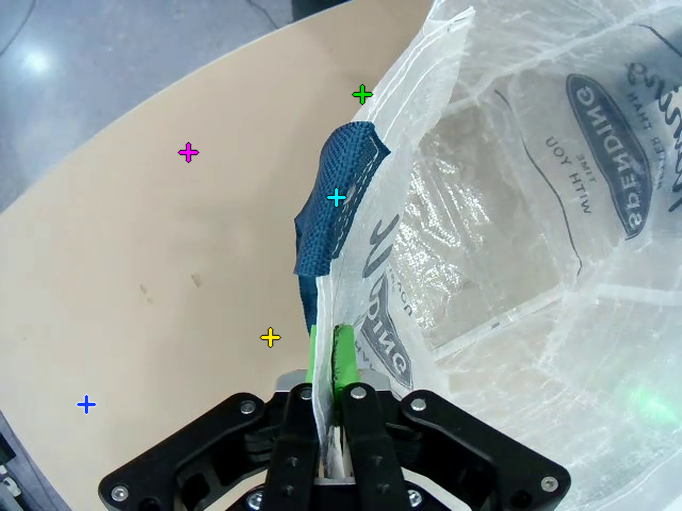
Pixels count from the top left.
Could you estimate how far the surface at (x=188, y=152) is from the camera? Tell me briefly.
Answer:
From the viewpoint of this photo, the surface at (x=188, y=152) is 0.344 metres away.
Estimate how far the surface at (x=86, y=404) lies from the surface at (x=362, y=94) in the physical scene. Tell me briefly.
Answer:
The straight-line distance between the surface at (x=362, y=94) and the surface at (x=86, y=404) is 0.453 metres.
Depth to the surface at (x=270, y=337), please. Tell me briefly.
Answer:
The estimated depth of the surface at (x=270, y=337) from the camera is 0.370 metres.
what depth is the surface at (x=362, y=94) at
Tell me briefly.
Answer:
The distance from the camera to the surface at (x=362, y=94) is 0.358 metres.
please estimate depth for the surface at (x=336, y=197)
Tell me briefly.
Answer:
In this image, the depth of the surface at (x=336, y=197) is roughly 0.111 metres.
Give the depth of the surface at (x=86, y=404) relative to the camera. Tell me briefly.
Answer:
The camera sees the surface at (x=86, y=404) at a depth of 0.349 metres.
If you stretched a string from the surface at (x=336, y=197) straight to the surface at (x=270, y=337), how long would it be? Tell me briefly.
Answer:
The distance from the surface at (x=336, y=197) to the surface at (x=270, y=337) is 0.282 metres.
